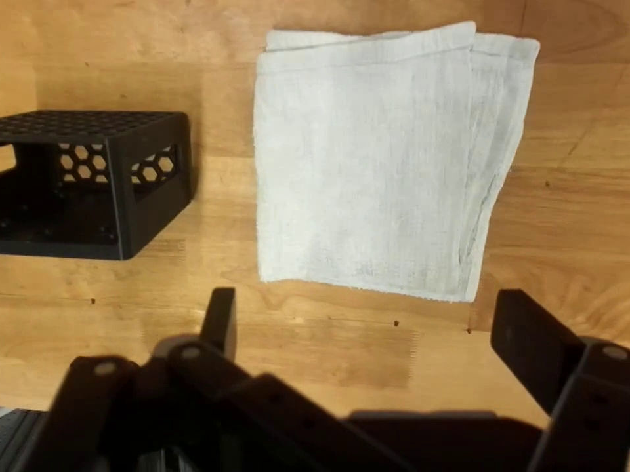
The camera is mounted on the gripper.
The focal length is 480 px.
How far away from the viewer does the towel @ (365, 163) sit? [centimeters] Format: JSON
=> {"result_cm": 40.1}
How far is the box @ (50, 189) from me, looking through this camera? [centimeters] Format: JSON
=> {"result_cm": 40.6}
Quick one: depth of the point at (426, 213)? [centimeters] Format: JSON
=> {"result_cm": 41.4}
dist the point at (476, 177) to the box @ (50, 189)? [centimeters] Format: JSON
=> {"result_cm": 36.2}
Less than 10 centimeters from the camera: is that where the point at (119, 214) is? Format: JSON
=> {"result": false}
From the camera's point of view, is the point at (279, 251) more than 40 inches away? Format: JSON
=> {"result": false}
